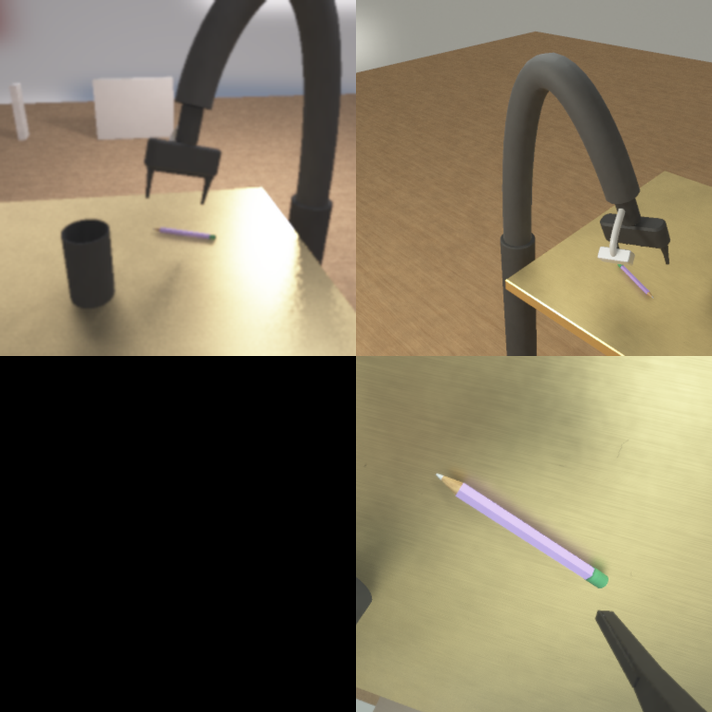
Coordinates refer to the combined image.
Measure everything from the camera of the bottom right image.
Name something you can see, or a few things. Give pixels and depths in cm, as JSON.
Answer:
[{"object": "pencil", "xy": [525, 532], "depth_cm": 15.9}]

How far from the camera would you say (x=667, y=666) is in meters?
0.250

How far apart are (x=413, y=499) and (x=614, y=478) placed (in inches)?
4.80

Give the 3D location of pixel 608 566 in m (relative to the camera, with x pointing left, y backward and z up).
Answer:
(-0.045, -0.184, -0.021)

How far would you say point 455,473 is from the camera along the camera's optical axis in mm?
147

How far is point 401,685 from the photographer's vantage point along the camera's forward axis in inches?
15.93

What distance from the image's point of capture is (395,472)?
14.8 centimetres

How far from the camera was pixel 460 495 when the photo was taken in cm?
14.5

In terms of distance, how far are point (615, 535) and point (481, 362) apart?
0.119m

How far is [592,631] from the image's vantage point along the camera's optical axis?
0.761 feet

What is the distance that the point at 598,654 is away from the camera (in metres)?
0.254

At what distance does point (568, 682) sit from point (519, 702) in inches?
4.40

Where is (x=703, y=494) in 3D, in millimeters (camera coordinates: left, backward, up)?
(-79, -148, 19)

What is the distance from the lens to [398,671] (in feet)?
1.202
